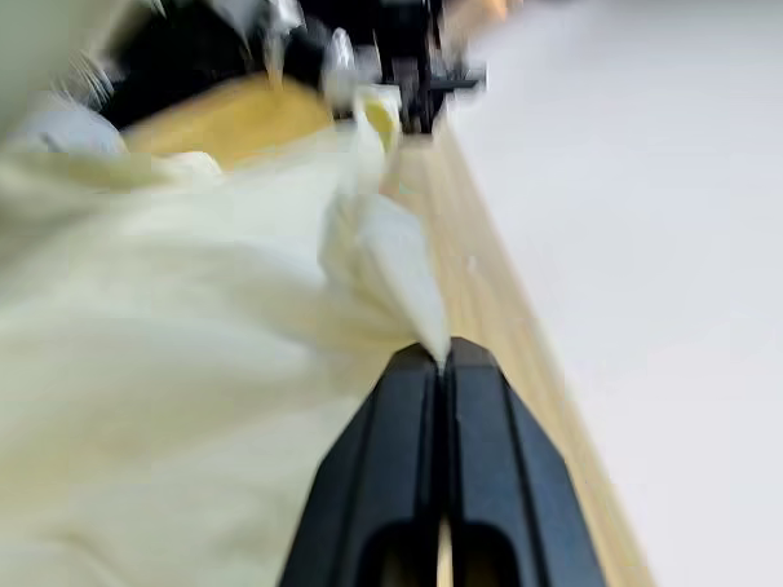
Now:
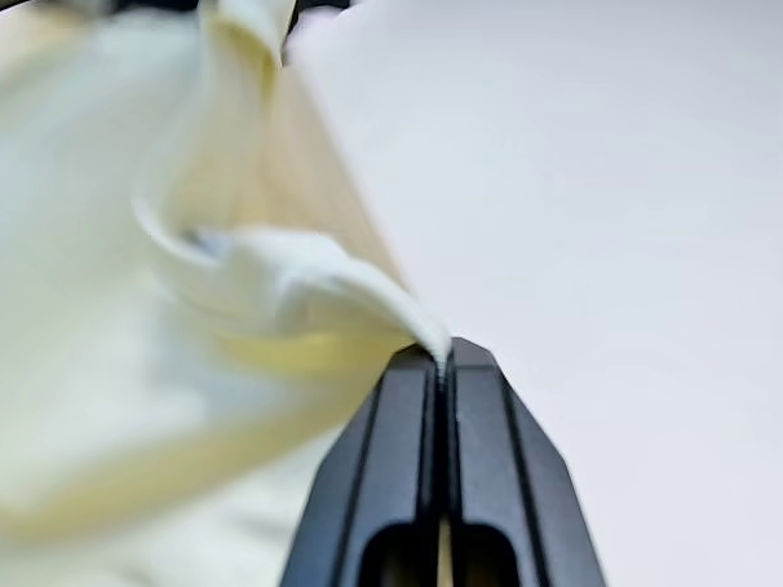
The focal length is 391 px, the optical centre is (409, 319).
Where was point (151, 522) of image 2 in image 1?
hidden
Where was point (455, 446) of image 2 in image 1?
on the gripper
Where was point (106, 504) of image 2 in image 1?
hidden
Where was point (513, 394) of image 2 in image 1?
on the gripper
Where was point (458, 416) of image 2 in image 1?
on the gripper
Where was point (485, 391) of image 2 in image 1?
on the gripper
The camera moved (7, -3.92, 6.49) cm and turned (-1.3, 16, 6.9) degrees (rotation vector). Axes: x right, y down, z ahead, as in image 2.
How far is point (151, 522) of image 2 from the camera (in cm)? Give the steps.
In image 1: hidden, so can't triangulate
Depth by eye ≈ 13.2 cm
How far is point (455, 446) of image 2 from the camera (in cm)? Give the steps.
In image 1: it moves with the camera, so can't triangulate
Depth by eye ≈ 6.3 cm
